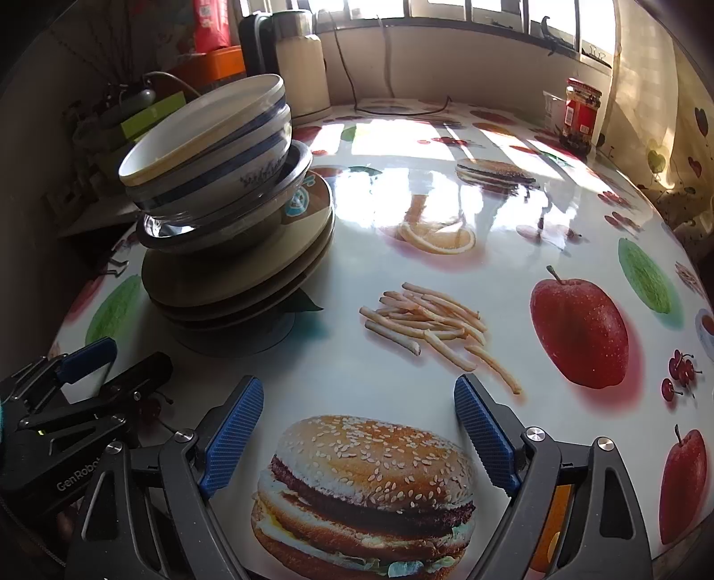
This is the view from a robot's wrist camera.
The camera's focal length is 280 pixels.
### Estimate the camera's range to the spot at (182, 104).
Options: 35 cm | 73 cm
35 cm

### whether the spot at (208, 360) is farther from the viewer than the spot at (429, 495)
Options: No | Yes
Yes

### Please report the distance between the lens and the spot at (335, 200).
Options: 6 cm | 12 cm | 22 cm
22 cm

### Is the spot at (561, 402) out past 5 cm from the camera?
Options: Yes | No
Yes

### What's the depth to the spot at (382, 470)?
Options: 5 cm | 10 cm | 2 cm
10 cm

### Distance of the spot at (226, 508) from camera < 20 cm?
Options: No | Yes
Yes

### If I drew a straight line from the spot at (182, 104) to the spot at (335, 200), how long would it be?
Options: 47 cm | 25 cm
47 cm

